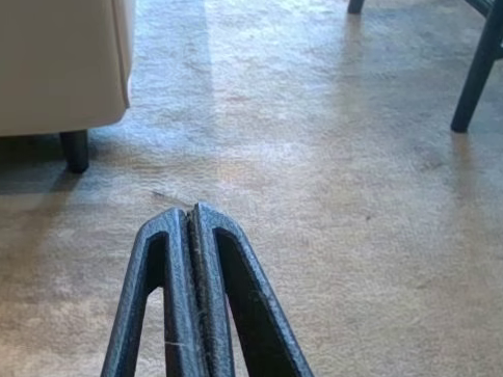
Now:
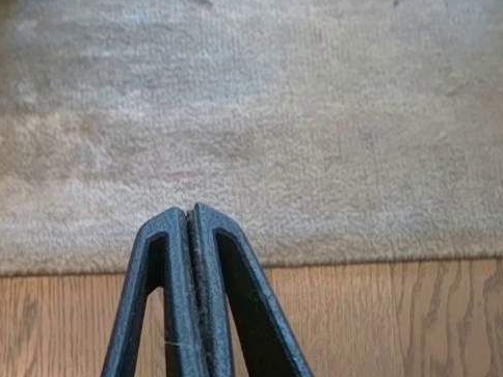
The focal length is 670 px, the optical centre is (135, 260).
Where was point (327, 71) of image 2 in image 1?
[315, 268]
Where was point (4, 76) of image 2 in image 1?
[45, 271]
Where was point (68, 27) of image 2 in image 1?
[99, 235]
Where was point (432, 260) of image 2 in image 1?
out of view
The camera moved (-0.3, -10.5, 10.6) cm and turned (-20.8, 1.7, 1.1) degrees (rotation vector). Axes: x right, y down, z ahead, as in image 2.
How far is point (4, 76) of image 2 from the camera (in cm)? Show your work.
Match in image 1: (45, 271)
Lens distortion: small
Corrected for the turn = (45, 271) rotated by (20.8, -1.7, -1.1) degrees = (16, 20)
Shift in y = 20 - 76 = -56 px
Pixels from centre = 20 - 260 = -240 px
Depth = (focal length * move down - pixels from centre * move ahead) / shift = (670 * (-10.5) - (-240) * 10.6) / (-56) = (-7035 - (-2544)) / (-56) = -4491 / (-56) = 80.2 cm
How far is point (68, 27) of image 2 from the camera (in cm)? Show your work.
Match in image 1: (99, 235)
Lens distortion: small
Corrected for the turn = (99, 235) rotated by (20.8, -1.7, -1.1) degrees = (72, -23)
Shift in y = -23 - 27 = -50 px
Pixels from centre = -23 - 260 = -283 px
Depth = (focal length * move down - pixels from centre * move ahead) / shift = (670 * (-10.5) - (-283) * 10.6) / (-50) = (-7035 - (-2999.8)) / (-50) = -4035.2 / (-50) = 80.7 cm
